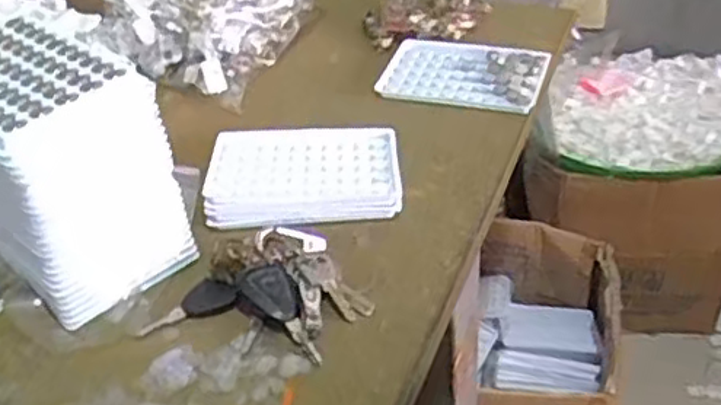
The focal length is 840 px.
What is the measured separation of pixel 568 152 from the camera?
1.26m

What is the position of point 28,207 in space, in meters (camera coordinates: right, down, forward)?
(-0.176, 0.003, 0.440)

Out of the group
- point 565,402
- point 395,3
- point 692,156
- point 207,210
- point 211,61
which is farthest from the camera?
point 692,156

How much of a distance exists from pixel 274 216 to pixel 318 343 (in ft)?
0.37

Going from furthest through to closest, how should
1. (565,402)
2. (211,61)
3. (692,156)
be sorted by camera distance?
(692,156) → (565,402) → (211,61)

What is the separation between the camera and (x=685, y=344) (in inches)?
53.43

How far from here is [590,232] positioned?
124.5cm

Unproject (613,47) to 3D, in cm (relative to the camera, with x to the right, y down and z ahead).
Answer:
(42.9, -26.3, 142.8)

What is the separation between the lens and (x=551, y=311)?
1.13 m

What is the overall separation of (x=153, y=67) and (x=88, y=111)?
0.29 metres

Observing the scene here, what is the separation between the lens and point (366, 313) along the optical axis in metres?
0.49

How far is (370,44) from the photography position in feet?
2.56

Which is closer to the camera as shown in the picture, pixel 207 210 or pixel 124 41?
pixel 207 210

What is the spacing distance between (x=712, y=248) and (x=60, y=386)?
3.471ft

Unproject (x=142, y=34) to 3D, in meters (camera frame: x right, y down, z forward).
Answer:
(-0.190, -0.146, 0.720)

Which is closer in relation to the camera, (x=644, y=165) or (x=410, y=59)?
(x=410, y=59)

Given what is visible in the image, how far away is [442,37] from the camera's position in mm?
754

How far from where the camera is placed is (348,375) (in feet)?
1.48

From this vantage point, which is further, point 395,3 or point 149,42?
point 395,3

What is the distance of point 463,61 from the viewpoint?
2.345ft

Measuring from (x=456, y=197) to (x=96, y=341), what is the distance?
25.2cm

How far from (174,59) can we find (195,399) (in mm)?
376

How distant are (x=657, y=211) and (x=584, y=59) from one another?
35.3cm
